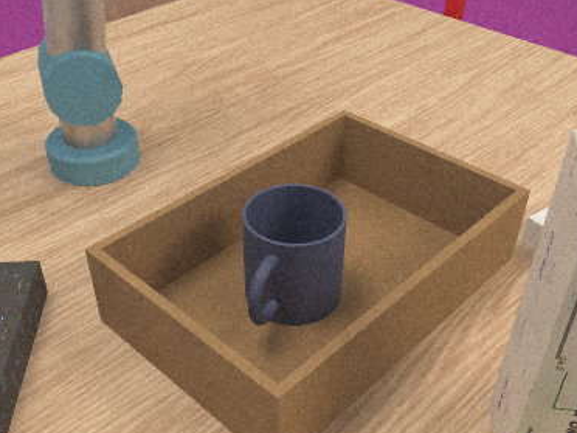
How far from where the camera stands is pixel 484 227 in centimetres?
54.3

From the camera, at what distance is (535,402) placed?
15.81 inches

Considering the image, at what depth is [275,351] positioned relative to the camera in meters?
0.533

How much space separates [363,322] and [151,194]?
1.056 ft

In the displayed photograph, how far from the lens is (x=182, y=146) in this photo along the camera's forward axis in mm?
779

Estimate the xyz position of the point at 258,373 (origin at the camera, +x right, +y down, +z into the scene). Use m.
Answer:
(-0.019, 0.096, 0.423)

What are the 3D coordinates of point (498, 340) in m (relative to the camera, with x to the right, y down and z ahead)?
(0.165, 0.097, 0.549)

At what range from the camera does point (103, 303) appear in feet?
1.772

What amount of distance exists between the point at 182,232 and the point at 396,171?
0.218m

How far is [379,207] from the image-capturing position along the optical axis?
2.249 feet

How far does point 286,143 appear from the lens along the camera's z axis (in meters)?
0.640

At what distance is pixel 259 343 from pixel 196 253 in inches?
4.29

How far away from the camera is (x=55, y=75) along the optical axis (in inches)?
25.17

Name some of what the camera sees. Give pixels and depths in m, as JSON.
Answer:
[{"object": "mug", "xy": [293, 267], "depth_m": 0.518}]
